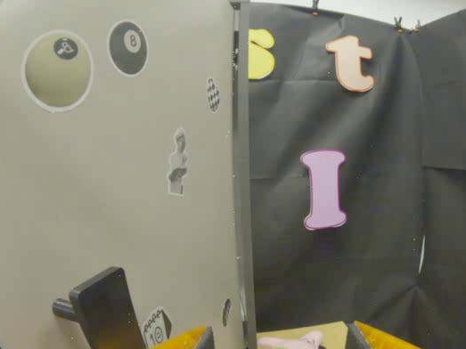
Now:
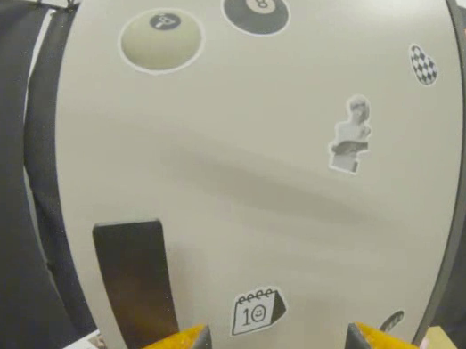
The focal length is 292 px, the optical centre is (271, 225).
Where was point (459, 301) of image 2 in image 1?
[368, 296]
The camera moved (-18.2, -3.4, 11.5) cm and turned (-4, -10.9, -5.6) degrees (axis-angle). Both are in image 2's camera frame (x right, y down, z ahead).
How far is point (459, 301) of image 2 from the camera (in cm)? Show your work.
Same point in image 1: (368, 296)
Lens distortion: too large to triangulate
Estimated depth: about 97.0 cm
